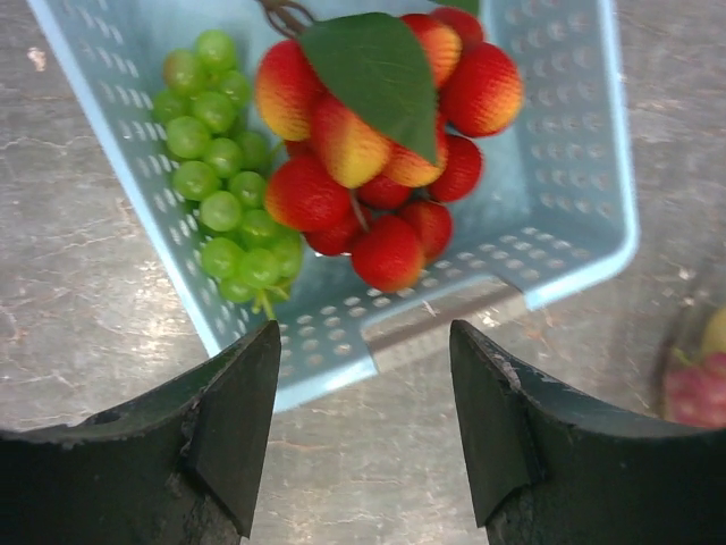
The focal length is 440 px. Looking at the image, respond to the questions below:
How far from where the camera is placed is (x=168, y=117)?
7.81 inches

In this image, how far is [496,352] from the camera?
113mm

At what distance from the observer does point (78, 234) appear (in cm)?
23.9

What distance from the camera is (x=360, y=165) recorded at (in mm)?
175

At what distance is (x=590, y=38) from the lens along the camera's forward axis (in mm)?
194

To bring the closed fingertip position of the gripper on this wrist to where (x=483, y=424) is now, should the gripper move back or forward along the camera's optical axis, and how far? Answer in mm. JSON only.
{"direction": "back", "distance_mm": 46}

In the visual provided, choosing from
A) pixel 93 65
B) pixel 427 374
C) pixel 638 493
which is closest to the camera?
pixel 638 493

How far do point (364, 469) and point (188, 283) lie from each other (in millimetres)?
210

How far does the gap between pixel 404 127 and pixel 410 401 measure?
0.204m

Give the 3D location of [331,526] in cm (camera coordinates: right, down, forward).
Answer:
(-2.9, 19.0, 32.8)

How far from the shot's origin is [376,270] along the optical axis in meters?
0.219

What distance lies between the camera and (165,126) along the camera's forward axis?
20.2cm

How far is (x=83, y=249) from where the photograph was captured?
24.2 centimetres

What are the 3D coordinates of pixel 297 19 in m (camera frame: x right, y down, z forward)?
(-0.038, -0.132, 0.231)

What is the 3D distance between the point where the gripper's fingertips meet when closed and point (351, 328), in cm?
8.2

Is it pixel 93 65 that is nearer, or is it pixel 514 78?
pixel 93 65

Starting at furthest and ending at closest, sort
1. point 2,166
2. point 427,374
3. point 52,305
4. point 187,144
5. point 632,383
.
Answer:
point 632,383 → point 427,374 → point 52,305 → point 2,166 → point 187,144

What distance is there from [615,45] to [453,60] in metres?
0.069

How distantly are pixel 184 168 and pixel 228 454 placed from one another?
14.3 centimetres

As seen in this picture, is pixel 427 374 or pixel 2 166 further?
pixel 427 374

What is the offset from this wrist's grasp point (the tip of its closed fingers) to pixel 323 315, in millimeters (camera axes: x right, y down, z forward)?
(-24, 5, 104)

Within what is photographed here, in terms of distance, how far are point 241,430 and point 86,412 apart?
0.735 feet

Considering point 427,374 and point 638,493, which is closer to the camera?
point 638,493

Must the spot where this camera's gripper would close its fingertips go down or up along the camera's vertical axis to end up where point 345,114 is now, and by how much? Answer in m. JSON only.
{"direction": "up", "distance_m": 0.079}

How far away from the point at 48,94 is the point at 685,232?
1.361 feet

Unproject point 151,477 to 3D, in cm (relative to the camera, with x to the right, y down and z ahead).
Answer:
(-3.0, 2.8, 6.0)

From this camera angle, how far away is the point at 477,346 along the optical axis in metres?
0.116
